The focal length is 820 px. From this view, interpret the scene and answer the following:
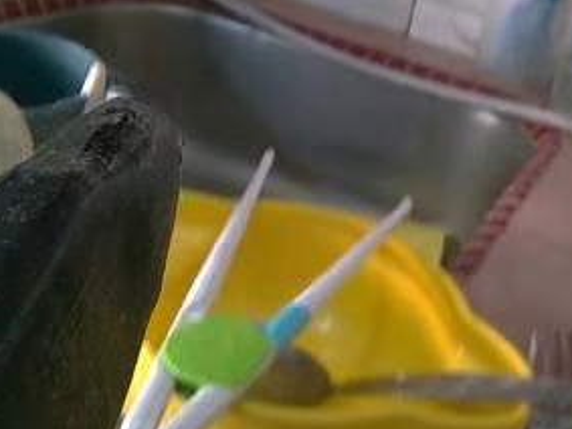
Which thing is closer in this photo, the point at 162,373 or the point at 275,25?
the point at 162,373

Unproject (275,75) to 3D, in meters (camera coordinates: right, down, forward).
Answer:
(-0.008, -0.119, 0.692)

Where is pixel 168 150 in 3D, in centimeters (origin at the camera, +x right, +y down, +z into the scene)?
(-1.4, -0.8, 9.8)

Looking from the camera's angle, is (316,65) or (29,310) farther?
(316,65)

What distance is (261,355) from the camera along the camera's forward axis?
0.208 metres

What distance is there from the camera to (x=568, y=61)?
54.5 centimetres

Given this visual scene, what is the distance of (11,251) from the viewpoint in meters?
0.067

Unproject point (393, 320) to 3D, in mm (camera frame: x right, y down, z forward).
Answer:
(37, 35, 282)

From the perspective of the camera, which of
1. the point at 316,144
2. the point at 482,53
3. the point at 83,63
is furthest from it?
the point at 316,144

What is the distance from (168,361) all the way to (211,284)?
0.127 ft

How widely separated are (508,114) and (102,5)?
0.353 m

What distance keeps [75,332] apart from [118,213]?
13mm

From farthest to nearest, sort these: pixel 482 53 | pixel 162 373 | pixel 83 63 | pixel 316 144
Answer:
pixel 316 144
pixel 482 53
pixel 83 63
pixel 162 373

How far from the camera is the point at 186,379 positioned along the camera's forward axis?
19.6 cm

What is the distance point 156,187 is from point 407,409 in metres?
0.142

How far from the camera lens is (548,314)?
0.370m

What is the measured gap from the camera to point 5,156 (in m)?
0.254

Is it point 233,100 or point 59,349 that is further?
point 233,100

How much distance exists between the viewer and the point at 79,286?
0.234ft

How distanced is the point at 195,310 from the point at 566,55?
41.5cm

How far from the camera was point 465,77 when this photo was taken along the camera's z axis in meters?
0.629

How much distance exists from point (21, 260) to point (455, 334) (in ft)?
0.690

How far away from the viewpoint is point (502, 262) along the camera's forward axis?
1.324ft
